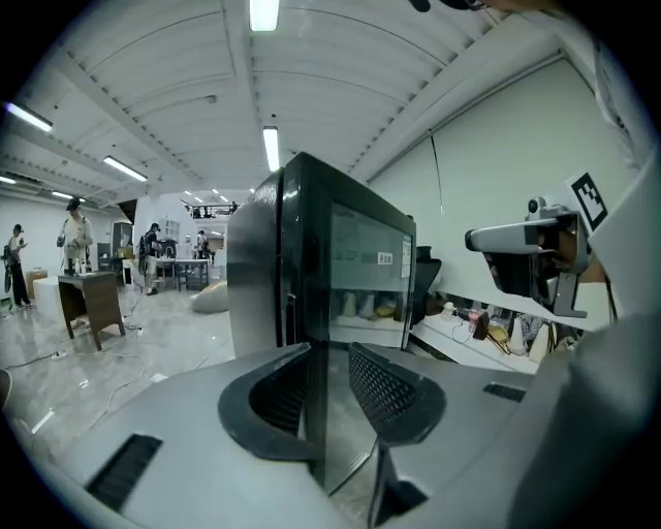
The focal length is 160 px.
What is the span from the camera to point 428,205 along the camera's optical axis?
1639mm

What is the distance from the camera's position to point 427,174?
62.19 inches

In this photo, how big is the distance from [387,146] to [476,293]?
7.152 ft

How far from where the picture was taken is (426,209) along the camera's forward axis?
1674 mm

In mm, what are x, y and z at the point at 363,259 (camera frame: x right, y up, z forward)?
(45, 8, 223)

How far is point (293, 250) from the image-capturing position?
150mm

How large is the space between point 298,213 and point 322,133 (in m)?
2.69

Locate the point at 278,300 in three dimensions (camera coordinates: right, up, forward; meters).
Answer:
(-0.052, -0.034, 0.145)

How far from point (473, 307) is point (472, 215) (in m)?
0.97

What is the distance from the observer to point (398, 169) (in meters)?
2.05

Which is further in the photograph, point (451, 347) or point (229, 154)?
point (229, 154)

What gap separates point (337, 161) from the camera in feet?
8.89

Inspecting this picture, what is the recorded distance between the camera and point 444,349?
45.09 inches

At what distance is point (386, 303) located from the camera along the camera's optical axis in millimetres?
294

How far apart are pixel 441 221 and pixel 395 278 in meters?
1.67

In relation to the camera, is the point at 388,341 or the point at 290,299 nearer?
the point at 290,299

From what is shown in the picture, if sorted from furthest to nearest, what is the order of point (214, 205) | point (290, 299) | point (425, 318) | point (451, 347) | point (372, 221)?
point (214, 205), point (425, 318), point (451, 347), point (372, 221), point (290, 299)
